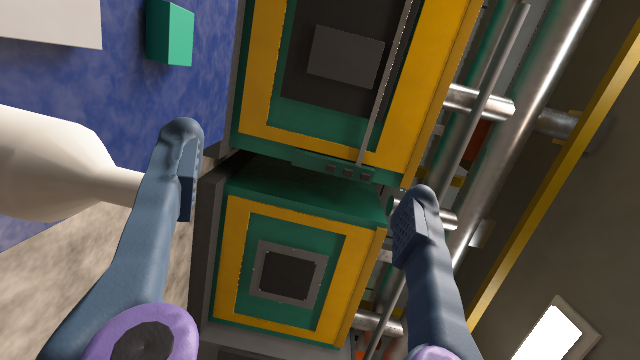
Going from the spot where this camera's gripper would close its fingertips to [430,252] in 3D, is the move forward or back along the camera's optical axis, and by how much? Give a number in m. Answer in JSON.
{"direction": "back", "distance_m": 0.034}

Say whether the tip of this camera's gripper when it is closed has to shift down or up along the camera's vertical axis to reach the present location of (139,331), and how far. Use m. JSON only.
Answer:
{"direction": "down", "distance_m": 0.029}

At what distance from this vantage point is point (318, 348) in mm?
4194

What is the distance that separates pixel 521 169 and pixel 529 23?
2.703m

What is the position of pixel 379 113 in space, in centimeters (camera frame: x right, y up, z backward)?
(64.4, 72.0, -287.2)

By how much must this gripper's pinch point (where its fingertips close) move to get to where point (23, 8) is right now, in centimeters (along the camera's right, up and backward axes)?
(-34.0, 19.9, -17.5)

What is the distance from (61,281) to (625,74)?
489.0 centimetres

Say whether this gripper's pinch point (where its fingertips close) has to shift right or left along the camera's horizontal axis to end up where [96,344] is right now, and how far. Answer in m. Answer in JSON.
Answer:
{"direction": "left", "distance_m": 0.032}

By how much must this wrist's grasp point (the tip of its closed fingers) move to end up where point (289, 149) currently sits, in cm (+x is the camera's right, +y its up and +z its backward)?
(-35.1, 35.5, -297.2)

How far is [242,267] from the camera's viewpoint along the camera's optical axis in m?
3.746

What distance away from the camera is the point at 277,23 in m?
2.634

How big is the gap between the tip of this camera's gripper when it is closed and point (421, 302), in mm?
75

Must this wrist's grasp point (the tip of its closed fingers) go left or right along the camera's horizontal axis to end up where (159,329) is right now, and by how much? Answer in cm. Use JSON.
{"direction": "left", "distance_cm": 2.4}

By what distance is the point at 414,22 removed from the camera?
258.8cm

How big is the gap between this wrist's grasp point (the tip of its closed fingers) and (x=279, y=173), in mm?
3998

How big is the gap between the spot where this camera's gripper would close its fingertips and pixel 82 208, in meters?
0.258

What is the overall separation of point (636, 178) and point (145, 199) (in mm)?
4227

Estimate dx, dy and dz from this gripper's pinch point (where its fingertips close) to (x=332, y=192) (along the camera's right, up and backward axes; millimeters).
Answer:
(190, -185, -3759)

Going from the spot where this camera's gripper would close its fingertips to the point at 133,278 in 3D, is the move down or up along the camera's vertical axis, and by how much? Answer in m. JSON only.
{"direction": "down", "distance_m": 0.023}

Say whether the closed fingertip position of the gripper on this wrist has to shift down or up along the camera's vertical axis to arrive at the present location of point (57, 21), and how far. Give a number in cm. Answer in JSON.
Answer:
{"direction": "up", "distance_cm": 20.7}
